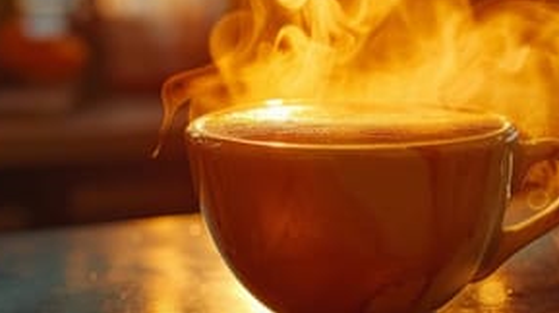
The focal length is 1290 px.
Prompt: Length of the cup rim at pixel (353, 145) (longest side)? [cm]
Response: 10.0 cm

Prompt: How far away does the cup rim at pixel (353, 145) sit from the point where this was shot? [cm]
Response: 36.7 cm

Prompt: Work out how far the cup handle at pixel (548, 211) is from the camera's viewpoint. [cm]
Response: 41.6 cm

